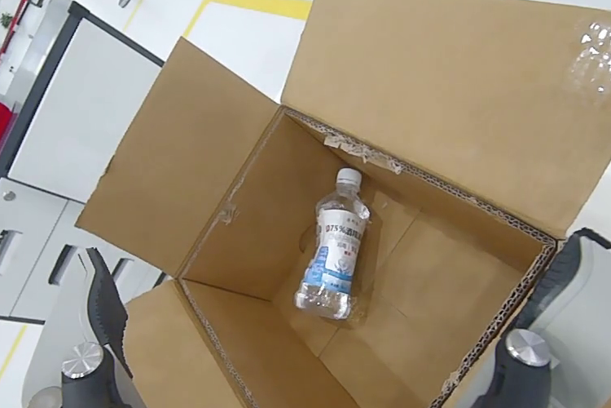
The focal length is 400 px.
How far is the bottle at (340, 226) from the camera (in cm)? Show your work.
Real size ≈ 16.9 cm
Opposite edges: (319, 315), (354, 170)
Size in pixels = √((354 - 319)² + (315 - 170)²) = 149 px
Depth = focal length · real size / size in pixels = 400 · 16.9 / 149 = 45.4 cm
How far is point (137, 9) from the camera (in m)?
3.08
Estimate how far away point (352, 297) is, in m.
0.47
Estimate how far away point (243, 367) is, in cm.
36.1
